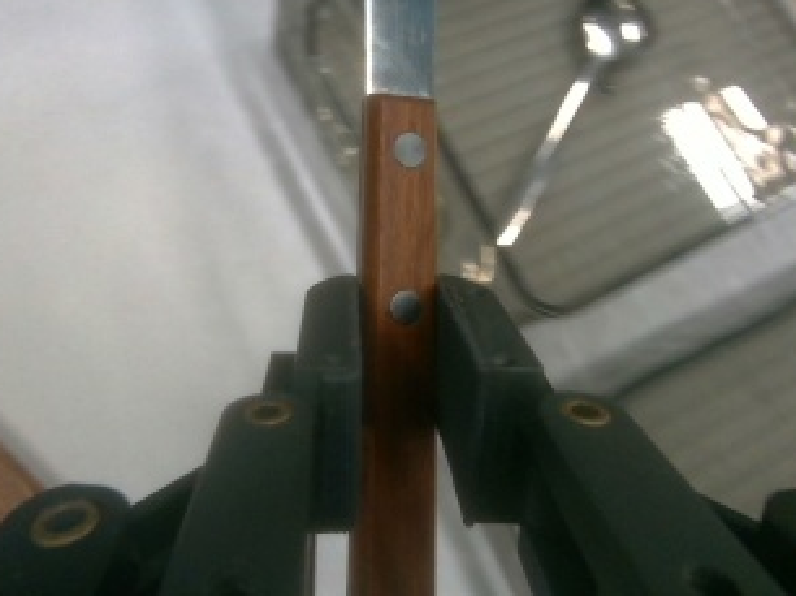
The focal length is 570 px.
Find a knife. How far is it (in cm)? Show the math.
Location: (396, 206)
Edge pixels: (362, 283), (433, 283)
Span in pixels = 433 - 362 = 71 px
True span ≈ 1.1 cm
Distance from the camera = focal length × true span / span in pixels = 570 × 1.1 / 71 = 8.8 cm
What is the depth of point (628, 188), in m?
0.240
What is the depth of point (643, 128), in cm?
25.0
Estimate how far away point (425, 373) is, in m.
0.090
